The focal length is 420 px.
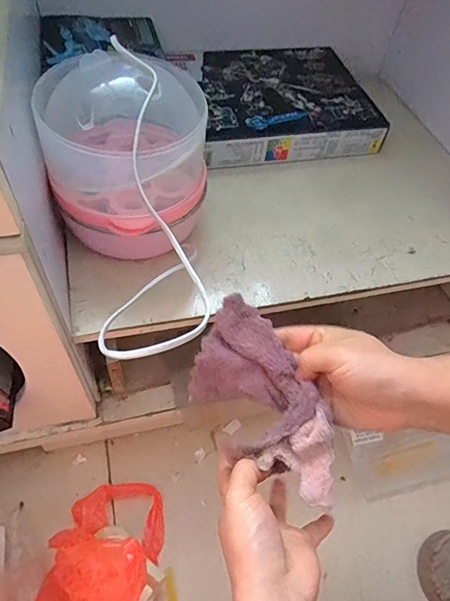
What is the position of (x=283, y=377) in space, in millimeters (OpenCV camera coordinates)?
(47, 62, 333)

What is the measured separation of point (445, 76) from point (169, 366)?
0.552 meters

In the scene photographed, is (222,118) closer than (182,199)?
No

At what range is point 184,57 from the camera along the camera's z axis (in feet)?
1.988

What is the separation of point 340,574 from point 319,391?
12.29 inches

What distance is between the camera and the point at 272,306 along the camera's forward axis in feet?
1.390

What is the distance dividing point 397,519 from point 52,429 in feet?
1.486

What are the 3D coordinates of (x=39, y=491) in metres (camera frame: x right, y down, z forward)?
(-0.236, 0.243, 0.527)

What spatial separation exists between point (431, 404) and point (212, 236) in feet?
0.914

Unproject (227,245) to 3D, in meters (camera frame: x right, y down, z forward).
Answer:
(0.003, -0.062, 0.468)

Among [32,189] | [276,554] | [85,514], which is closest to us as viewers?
[276,554]

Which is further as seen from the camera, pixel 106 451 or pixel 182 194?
pixel 106 451

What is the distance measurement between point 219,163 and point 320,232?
0.159 meters

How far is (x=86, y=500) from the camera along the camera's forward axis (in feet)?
1.652

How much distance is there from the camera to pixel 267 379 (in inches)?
13.33

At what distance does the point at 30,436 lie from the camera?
46.4 cm

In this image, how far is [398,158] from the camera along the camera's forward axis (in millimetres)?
591

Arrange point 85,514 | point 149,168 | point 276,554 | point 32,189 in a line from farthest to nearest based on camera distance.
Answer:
point 85,514, point 149,168, point 32,189, point 276,554

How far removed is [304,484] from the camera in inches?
11.81

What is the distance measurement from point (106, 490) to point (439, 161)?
62.6cm

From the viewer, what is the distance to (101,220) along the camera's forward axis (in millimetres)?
370

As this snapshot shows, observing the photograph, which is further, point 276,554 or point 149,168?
point 149,168

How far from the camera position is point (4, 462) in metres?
0.503
